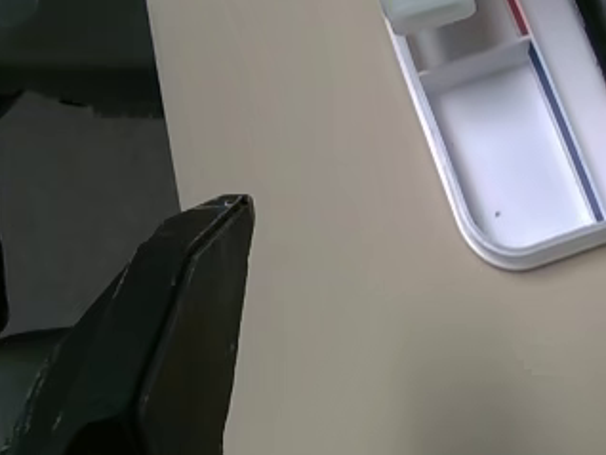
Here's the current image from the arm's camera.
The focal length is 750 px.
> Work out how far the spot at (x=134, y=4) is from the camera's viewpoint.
The camera's distance to the spot at (x=134, y=4) comes out to 0.484 m.
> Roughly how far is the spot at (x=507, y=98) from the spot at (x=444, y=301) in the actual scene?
The direct distance between the spot at (x=507, y=98) and the spot at (x=444, y=301) works out to 0.065 m.
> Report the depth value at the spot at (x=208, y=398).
From where the picture was taken, the spot at (x=208, y=398) is about 0.103 m away.
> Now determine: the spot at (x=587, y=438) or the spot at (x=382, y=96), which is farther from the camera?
Of the spot at (x=587, y=438) and the spot at (x=382, y=96), the one with the larger depth is the spot at (x=382, y=96).
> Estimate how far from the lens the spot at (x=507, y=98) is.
The camera depth at the spot at (x=507, y=98) is 0.223 m.
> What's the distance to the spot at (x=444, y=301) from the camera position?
From where the picture was taken, the spot at (x=444, y=301) is about 0.217 m away.
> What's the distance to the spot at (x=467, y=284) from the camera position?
The spot at (x=467, y=284) lies at roughly 0.216 m from the camera.
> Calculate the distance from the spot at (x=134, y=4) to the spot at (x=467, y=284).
The spot at (x=134, y=4) and the spot at (x=467, y=284) are 0.347 m apart.
